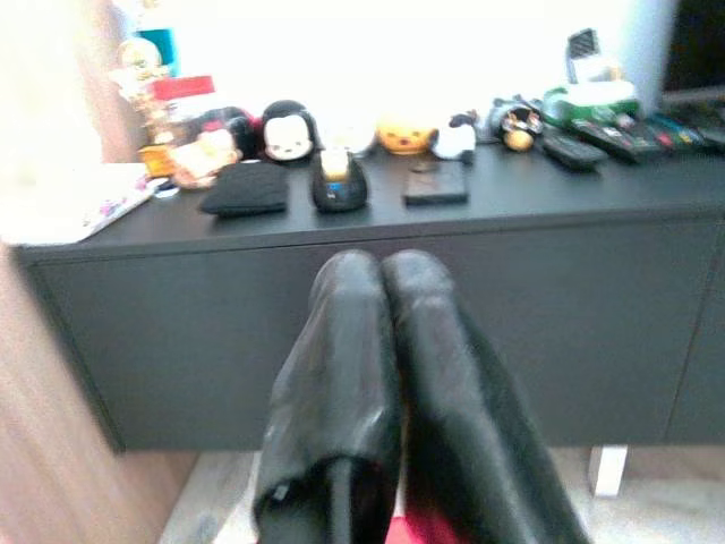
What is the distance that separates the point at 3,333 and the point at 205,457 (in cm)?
58.8

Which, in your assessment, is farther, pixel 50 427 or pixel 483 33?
pixel 483 33

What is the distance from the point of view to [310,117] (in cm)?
79.6

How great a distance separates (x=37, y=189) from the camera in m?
0.535

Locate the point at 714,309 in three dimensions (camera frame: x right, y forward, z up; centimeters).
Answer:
(39.9, 51.3, -5.0)

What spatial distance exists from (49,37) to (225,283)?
0.442 meters

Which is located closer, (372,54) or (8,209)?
(8,209)

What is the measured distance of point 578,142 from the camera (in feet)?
2.350

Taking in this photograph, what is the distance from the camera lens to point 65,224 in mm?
538

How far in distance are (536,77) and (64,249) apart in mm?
805

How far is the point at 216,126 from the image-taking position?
2.370 feet

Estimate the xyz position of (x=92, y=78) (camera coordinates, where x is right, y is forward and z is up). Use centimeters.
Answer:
(-42.2, 71.5, 29.4)

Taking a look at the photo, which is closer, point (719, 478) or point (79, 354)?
point (79, 354)

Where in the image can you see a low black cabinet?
(215,340)

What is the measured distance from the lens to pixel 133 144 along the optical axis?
80.9cm

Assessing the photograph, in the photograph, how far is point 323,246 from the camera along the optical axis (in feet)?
1.701

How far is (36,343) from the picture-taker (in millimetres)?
592

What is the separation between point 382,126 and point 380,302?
0.755 m
